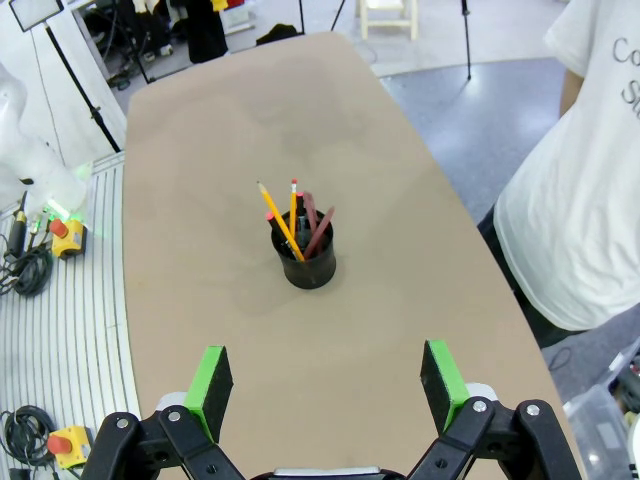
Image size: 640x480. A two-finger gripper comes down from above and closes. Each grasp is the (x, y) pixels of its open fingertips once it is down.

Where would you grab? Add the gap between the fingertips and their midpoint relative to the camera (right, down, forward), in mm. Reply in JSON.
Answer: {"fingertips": [[277, 266], [338, 259]], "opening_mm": 84, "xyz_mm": [-16, 21, 496]}

